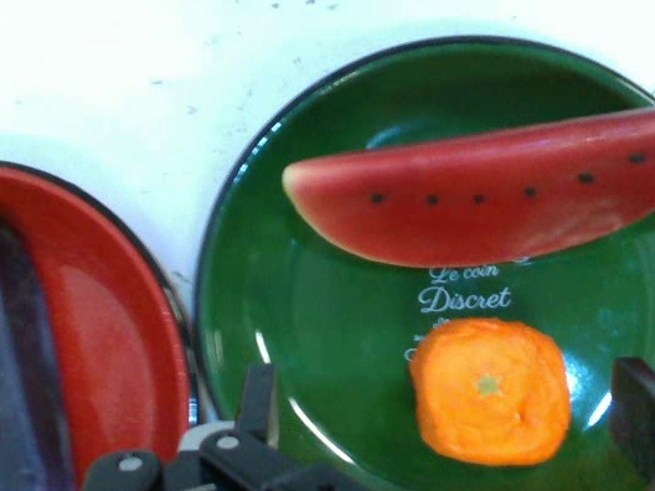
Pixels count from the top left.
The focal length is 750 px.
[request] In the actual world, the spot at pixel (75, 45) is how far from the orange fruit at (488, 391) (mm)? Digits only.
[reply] 275
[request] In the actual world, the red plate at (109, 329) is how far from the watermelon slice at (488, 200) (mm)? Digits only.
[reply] 192
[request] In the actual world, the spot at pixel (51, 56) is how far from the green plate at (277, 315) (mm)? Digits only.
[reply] 188
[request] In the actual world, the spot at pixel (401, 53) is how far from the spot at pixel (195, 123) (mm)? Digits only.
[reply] 112
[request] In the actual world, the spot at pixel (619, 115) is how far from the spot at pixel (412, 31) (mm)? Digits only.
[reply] 136
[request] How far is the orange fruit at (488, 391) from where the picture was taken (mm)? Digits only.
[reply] 280
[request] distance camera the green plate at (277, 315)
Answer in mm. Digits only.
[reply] 344
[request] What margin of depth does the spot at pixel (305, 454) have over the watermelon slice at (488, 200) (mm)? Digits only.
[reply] 51
